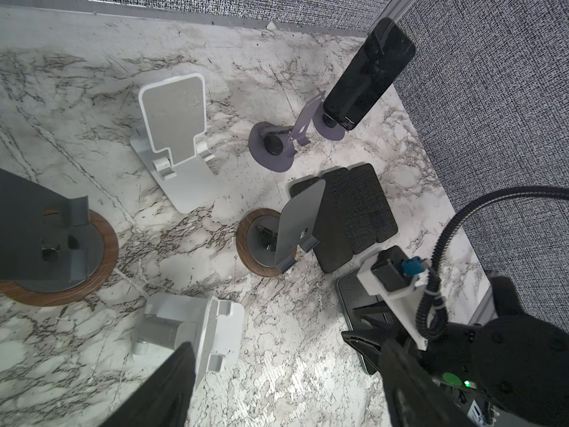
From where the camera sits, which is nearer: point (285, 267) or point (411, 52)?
point (285, 267)

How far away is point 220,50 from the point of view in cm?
40.7

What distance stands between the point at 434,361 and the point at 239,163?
1.075 ft

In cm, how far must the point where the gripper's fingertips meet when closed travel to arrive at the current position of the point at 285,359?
25.5

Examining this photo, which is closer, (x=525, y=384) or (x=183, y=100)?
(x=525, y=384)

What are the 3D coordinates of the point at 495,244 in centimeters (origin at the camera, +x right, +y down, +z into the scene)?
(57.8, 8.1, 64.4)

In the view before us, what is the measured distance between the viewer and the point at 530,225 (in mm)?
578

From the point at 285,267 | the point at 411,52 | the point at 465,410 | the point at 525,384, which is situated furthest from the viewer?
the point at 465,410

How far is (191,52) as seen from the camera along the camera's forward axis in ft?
1.238

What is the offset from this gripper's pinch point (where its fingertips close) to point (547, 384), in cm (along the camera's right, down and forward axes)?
(16.1, 4.5, 4.8)

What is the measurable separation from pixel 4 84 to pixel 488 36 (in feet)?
2.756

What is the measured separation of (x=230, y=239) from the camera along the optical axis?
32.4 centimetres

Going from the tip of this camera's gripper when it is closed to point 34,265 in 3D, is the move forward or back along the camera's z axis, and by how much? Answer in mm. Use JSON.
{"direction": "forward", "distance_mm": 76}

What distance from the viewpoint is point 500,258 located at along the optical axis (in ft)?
2.112

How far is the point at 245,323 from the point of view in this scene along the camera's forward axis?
0.992 feet

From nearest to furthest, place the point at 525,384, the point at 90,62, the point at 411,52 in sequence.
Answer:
1. the point at 525,384
2. the point at 90,62
3. the point at 411,52

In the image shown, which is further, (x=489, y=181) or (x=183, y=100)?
(x=489, y=181)

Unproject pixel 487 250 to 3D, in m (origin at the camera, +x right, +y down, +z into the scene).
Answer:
(0.570, 0.098, 0.662)

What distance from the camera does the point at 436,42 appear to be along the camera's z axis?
61.8 cm

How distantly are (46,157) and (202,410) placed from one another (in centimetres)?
30.2

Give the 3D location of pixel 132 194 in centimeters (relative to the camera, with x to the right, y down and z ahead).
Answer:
(-17.9, -2.0, 28.3)

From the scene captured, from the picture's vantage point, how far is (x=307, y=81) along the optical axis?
1.612 ft

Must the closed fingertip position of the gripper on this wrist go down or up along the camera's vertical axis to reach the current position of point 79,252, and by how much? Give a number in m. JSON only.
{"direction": "up", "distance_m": 0.022}

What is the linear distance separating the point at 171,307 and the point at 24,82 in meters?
0.279

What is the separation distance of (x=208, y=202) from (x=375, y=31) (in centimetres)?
33.4

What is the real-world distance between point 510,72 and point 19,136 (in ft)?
2.789

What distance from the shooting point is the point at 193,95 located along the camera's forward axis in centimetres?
24.0
